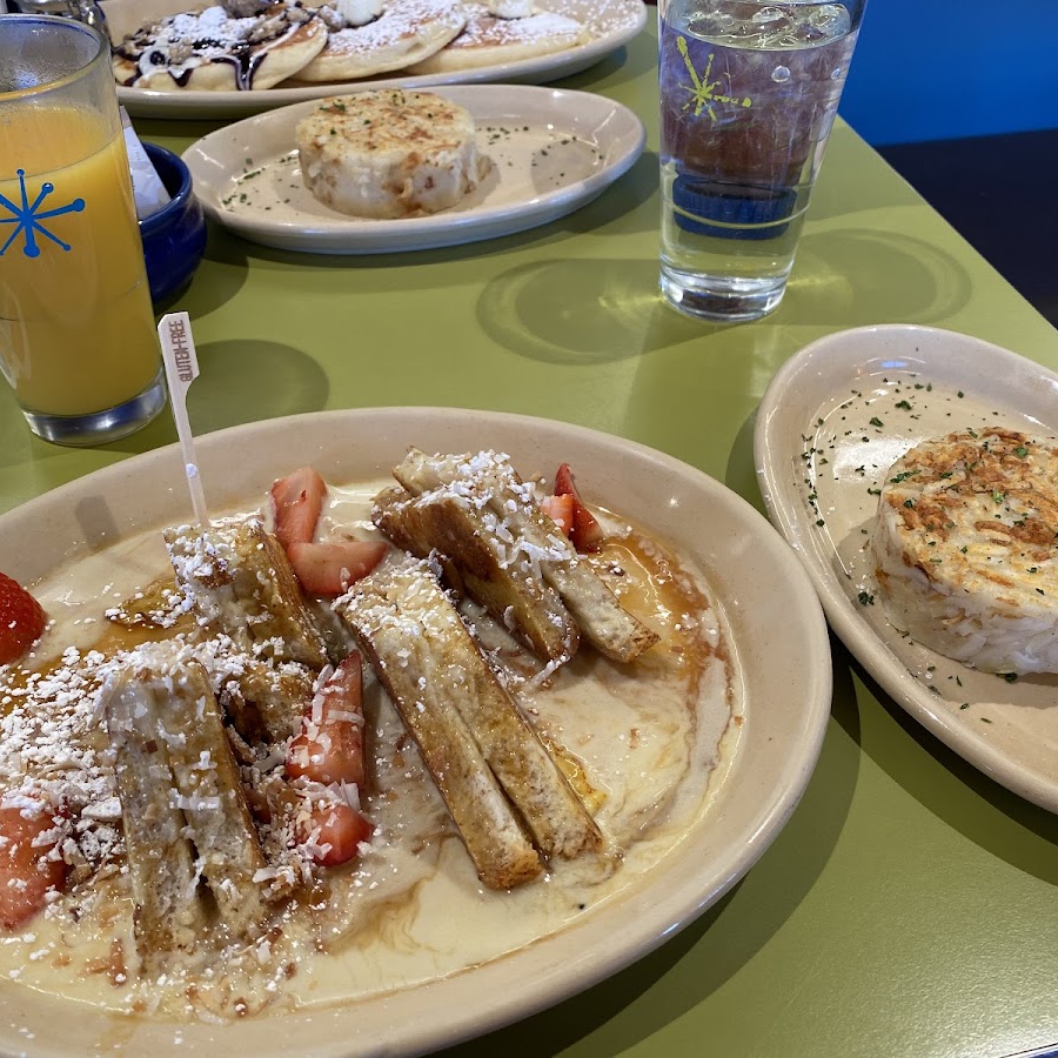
Relative to the camera, the orange juice at (45,249) sits at a depth of 47 cm.
The longest side of the french toast stick at (433,712) is approximately 11 cm.
The breadth of the french toast stick at (433,712) is about 3 cm.
In this image, the depth of the white plastic food pick at (179,386) is roughly 43 cm.
